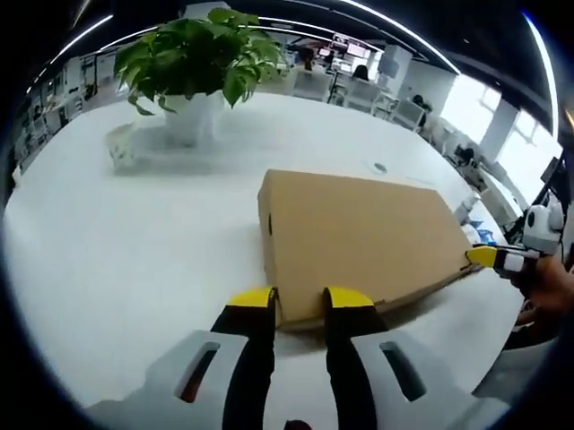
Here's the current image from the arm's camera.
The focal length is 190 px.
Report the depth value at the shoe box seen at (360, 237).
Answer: 155 millimetres
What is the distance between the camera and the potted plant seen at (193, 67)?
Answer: 221 millimetres
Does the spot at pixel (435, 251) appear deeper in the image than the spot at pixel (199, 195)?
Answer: nope
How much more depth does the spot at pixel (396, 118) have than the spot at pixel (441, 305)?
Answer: 2388 millimetres
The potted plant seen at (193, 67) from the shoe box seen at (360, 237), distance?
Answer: 354 millimetres
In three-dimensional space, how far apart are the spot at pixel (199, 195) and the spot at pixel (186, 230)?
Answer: 69 millimetres
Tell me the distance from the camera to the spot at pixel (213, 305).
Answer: 172 millimetres
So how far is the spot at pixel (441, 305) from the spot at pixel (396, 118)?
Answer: 3248 millimetres
